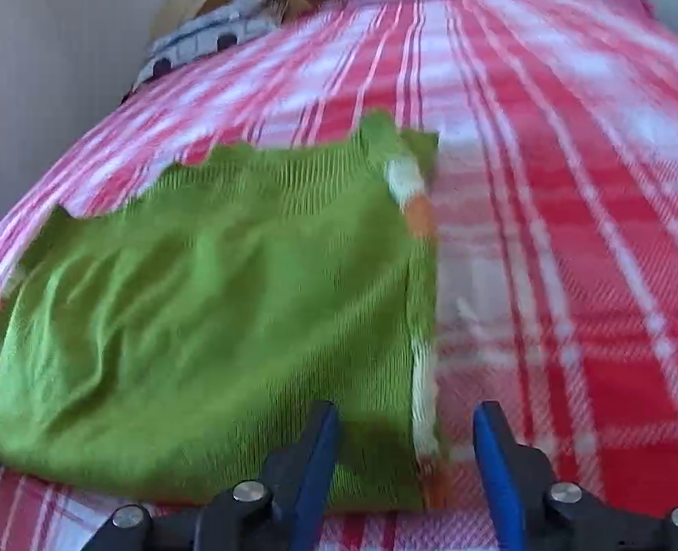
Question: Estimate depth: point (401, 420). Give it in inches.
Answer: 5.2 in

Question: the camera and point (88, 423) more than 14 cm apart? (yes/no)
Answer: yes

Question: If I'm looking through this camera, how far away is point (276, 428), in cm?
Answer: 14.5 cm

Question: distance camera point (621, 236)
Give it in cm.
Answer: 18.6 cm

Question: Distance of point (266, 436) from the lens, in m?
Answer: 0.144 m

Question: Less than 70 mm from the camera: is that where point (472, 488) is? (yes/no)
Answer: no

